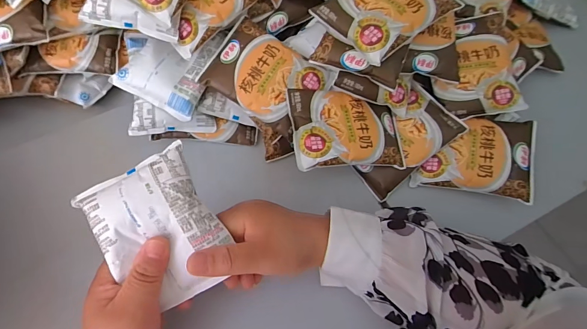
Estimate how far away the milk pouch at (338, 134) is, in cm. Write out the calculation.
Opposite edges: (293, 128), (394, 128)
Actual span ~ 11.6 cm
Apparent span = 394 - 293 = 101 px
Focal length ~ 340 px
Distance = focal length * actual span / apparent span = 340 * 11.6 / 101 = 39.0 cm
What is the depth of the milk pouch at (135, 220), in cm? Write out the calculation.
Opposite edges: (125, 172), (194, 296)
Actual span ~ 11.8 cm
Apparent span = sqrt((194 - 125)**2 + (296 - 172)**2) = 142 px
Distance = focal length * actual span / apparent span = 340 * 11.8 / 142 = 28.3 cm
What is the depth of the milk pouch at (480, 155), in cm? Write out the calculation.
Opposite edges: (409, 178), (533, 178)
Actual span ~ 14.4 cm
Apparent span = 533 - 409 = 124 px
Distance = focal length * actual span / apparent span = 340 * 14.4 / 124 = 39.5 cm
